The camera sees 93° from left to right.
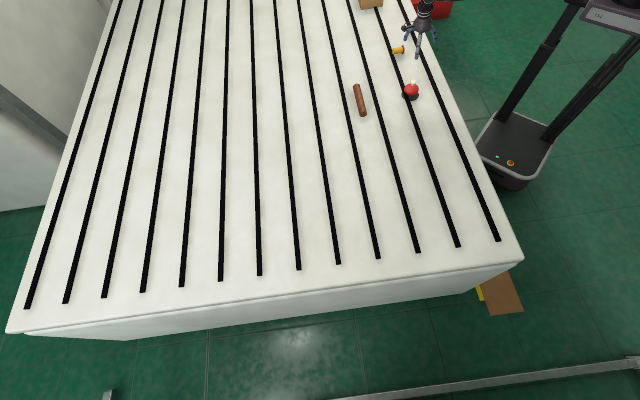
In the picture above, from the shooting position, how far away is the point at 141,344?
2.08 meters

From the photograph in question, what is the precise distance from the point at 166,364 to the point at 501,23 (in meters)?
4.39

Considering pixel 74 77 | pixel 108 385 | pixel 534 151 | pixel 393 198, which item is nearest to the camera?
pixel 393 198

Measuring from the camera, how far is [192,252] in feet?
4.70

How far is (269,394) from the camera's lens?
6.185ft

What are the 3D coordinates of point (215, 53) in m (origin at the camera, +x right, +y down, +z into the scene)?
(-0.716, -1.003, 2.074)

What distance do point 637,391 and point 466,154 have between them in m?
1.73

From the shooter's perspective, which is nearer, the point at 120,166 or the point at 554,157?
the point at 120,166

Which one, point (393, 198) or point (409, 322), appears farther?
point (409, 322)

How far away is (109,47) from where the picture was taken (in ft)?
7.22

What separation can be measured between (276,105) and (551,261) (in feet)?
7.01

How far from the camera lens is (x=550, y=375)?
1.75 metres

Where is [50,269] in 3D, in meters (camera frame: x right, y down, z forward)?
(-1.291, 0.333, 1.451)

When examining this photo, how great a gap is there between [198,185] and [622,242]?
283.9 cm

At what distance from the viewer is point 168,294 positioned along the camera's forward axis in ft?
4.43

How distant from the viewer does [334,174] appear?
1.56 m

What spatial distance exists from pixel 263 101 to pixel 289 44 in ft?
1.72

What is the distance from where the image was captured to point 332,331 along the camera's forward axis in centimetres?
201.8

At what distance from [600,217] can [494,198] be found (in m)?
1.47

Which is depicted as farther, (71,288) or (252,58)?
(252,58)

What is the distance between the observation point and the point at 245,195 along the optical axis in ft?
5.08

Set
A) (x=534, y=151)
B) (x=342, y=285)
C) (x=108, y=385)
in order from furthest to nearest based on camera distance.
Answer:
1. (x=534, y=151)
2. (x=108, y=385)
3. (x=342, y=285)

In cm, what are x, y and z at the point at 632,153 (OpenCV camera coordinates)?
(250.7, -37.3, 243.0)
